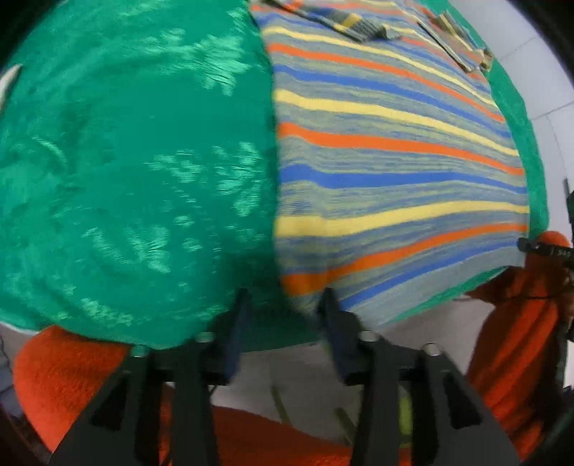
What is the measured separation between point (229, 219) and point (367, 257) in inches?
3.13

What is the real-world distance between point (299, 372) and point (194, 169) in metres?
0.711

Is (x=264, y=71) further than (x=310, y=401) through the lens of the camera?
No

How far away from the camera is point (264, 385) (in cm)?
60.8

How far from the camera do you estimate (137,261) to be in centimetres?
9.6

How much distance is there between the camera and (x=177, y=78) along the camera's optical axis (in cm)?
9.8

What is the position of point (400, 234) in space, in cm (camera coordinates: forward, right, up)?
(12.5, 7.2, 0.2)

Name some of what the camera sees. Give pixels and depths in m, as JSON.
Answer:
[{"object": "green patterned cloth", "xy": [136, 172], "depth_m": 0.095}, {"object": "striped knit sweater", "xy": [394, 158], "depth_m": 0.123}]

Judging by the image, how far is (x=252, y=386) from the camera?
602 mm

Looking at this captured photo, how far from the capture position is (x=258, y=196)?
11.0cm

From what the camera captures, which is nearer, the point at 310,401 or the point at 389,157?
the point at 389,157

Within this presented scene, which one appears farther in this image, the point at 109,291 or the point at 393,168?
the point at 393,168

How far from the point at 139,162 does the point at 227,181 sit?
5.2 centimetres

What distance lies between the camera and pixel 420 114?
129mm

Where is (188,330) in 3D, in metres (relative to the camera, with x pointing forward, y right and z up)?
(0.106, -0.052, -0.050)

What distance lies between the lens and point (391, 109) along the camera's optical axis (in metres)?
0.123

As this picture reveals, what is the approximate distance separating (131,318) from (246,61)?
0.168 m

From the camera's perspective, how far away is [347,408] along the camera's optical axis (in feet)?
2.130
